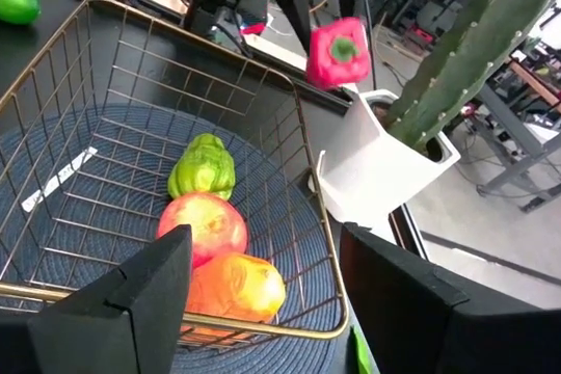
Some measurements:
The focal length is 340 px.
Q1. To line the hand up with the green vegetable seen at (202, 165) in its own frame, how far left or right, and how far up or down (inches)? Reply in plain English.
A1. The sideways and vertical offset from the gripper's axis to the green vegetable seen at (202, 165) is 1.8 inches left and 1.5 inches down.

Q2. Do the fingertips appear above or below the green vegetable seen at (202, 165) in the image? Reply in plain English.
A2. The fingertips appear below the green vegetable seen at (202, 165) in the image.

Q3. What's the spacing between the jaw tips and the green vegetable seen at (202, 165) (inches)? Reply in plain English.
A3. The gap from the gripper tips to the green vegetable seen at (202, 165) is around 8.5 inches.

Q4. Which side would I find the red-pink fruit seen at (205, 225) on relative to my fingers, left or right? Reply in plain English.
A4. Measured against the claw, the red-pink fruit seen at (205, 225) lies left.

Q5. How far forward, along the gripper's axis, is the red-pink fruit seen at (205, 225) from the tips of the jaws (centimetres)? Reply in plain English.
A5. Counting only the direction the gripper points, the red-pink fruit seen at (205, 225) is ahead of the jaw tips by 14.1 centimetres.

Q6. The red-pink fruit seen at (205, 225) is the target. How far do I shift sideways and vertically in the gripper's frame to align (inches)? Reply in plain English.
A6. The in-plane displacement from the gripper axis to the red-pink fruit seen at (205, 225) amounts to 1.5 inches left and 2.6 inches down.

